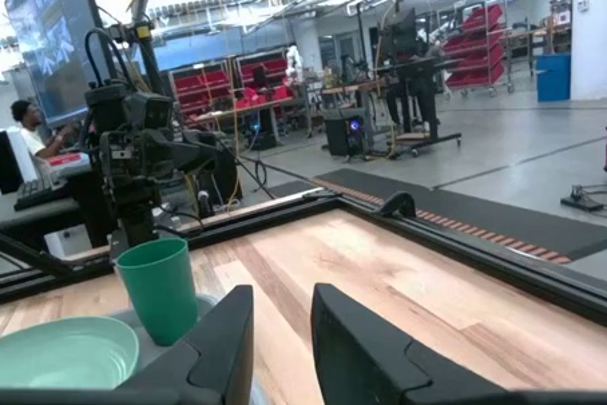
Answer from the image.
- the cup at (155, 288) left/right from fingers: 10.2 centimeters left
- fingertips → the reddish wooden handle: Not in the image
